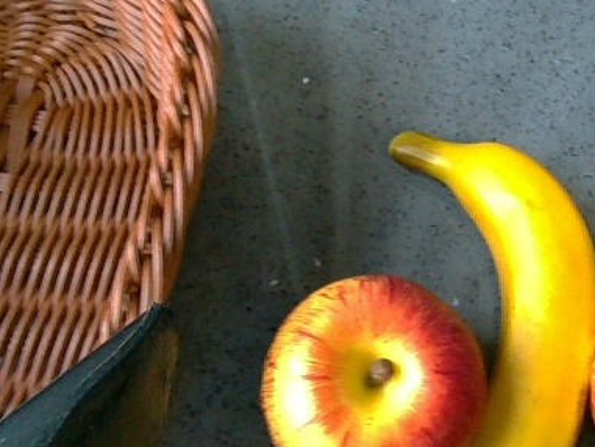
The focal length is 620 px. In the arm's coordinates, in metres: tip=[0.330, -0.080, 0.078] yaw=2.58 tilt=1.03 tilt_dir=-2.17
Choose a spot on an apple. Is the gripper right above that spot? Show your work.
Apple: pixel (374, 382)
Spot straight below the gripper: (369, 418)
Error right in the picture ≈ 0.001 m
Error up in the picture ≈ 0.011 m
Picture right, in the arm's axes = (cos(yaw), sin(yaw)) = (cos(2.58), sin(2.58)) = (-0.846, 0.533)
Picture up, in the arm's axes = (-sin(yaw), cos(yaw)) = (-0.533, -0.846)
Move = error right * picture right + error up * picture up = 0.001 * (-0.846, 0.533) + 0.011 * (-0.533, -0.846) = (-0.007, -0.009) m
New position = tip + move = (0.330, -0.080) + (-0.007, -0.009) = (0.323, -0.089) m
Distance to move = sqrt((-0.007)^2 + (-0.009)^2) = 0.011 m
Lined up (within 0.02 m)? 0.011 < 0.02, so yes
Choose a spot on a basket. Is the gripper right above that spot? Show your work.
Basket: pixel (33, 194)
Spot straight below the gripper: (369, 418)
Error right in the picture ≈ -0.138 m
Error up in the picture ≈ 0.094 m
Picture right, in the arm's axes = (cos(yaw), sin(yaw)) = (cos(2.58), sin(2.58)) = (-0.846, 0.533)
Picture up, in the arm's axes = (-sin(yaw), cos(yaw)) = (-0.533, -0.846)
Move = error right * picture right + error up * picture up = -0.138 * (-0.846, 0.533) + 0.094 * (-0.533, -0.846) = (0.067, -0.153) m
New position = tip + move = (0.330, -0.080) + (0.067, -0.153) = (0.397, -0.233) m
Distance to move = sqrt(0.067^2 + (-0.153)^2) = 0.167 m
Lined up (within 0.02 m)? 0.167 >= 0.02, so no
